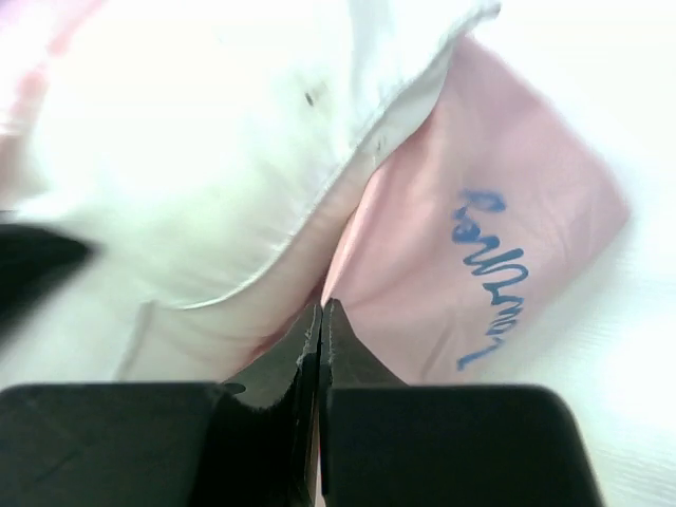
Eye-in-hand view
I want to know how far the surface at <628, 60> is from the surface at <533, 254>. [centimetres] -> approximately 17.0 cm
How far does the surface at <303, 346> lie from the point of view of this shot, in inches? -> approximately 4.0 in
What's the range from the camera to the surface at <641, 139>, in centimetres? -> approximately 24.3 cm
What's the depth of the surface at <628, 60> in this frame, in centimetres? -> approximately 26.4 cm
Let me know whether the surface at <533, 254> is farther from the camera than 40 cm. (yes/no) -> no
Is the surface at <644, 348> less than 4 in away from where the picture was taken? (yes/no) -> no
